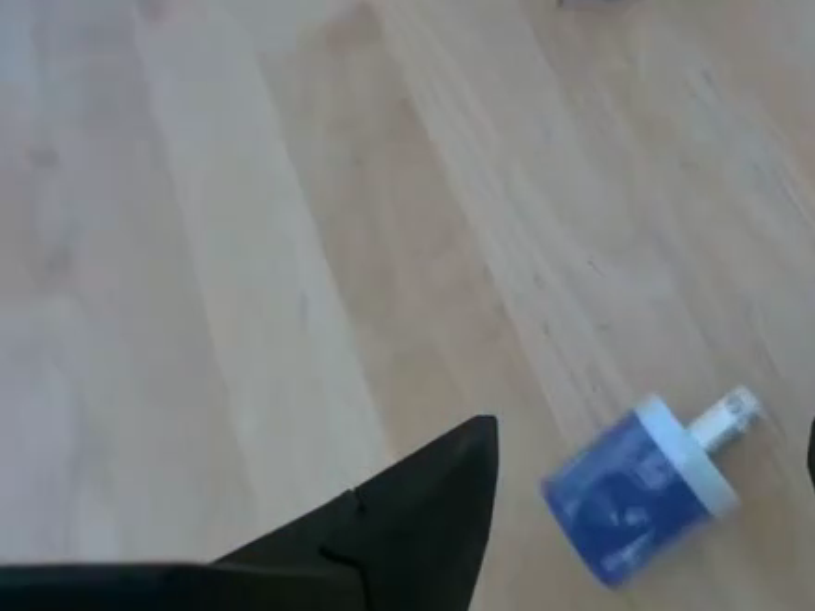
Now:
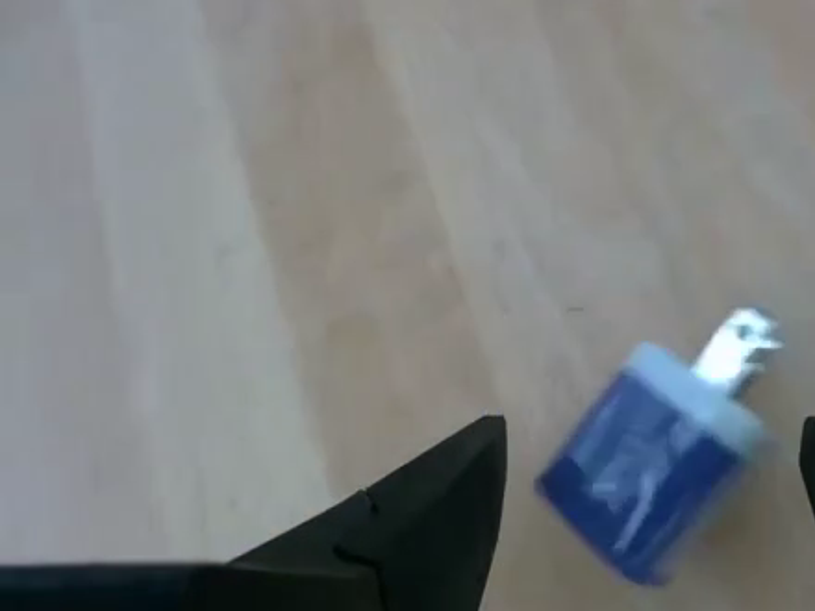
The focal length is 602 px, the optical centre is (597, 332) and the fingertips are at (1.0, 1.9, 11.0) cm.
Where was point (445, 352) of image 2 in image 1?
[496, 371]
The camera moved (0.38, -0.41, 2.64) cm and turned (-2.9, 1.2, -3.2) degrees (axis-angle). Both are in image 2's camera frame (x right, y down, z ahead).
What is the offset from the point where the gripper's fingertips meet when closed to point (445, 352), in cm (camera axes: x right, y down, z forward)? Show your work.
In image 1: (496, 371)
Lens distortion: small
Corrected for the turn = (496, 371) rotated by (2.9, -1.2, 3.2) degrees = (482, 335)
Shift in x = 482 - 445 = 37 px
Pixels from centre = 482 - 597 = -115 px
Depth = (focal length · move right - pixels from centre · move ahead) / shift = (602 · 0.38 - (-115) · 2.64) / 37 = (228.76 - (-303.6)) / 37 = 532.36 / 37 = 14.4 cm
Right of the camera = (x - centre x) · depth / focal length = (445 - 597) · 14.4 / 602 = -3.6 cm
Down from the camera = (y - centre y) · depth / focal length = (352 - 332) · 14.4 / 602 = 0.5 cm
From the fingertips = (right, down, depth) - fingertips = (-3.6, 0.5, 14.4) - (1.0, 1.9, 11.0) = (-4.6, -1.4, 3.4) cm
If I closed now, would that point be between the fingertips? no
